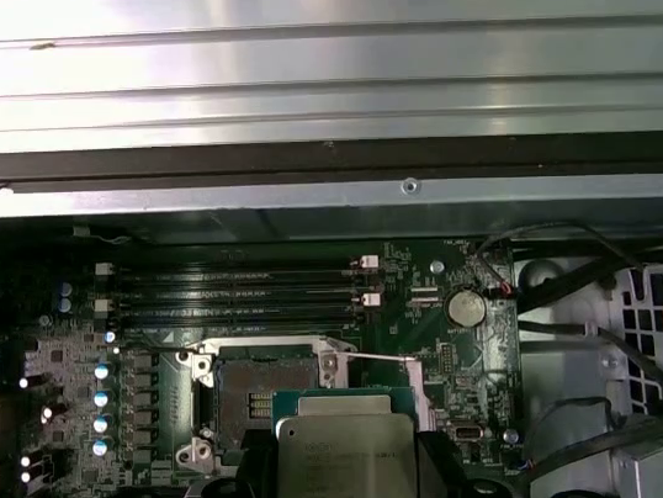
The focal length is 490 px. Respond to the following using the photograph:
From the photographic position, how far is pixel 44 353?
0.274 metres

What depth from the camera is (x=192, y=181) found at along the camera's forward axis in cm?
13.4

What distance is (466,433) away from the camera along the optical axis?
26.5 centimetres

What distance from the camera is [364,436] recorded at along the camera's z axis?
0.148m

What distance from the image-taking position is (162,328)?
276mm

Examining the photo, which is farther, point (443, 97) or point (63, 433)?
point (443, 97)

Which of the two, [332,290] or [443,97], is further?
[443,97]

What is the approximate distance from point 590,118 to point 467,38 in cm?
9.5

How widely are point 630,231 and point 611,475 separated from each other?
0.138m

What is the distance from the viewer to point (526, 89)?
1.050ft

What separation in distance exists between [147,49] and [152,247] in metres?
0.139

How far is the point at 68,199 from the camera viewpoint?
133 millimetres

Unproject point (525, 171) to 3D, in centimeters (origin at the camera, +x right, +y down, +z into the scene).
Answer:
(5.3, -2.1, 13.7)

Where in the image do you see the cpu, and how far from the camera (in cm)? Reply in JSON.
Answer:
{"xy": [348, 462], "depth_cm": 14.6}

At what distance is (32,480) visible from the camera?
26.1cm

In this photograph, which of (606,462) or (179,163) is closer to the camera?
(179,163)

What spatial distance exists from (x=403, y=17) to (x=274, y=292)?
0.200 m

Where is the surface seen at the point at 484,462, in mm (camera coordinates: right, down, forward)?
(84, 118, 272)
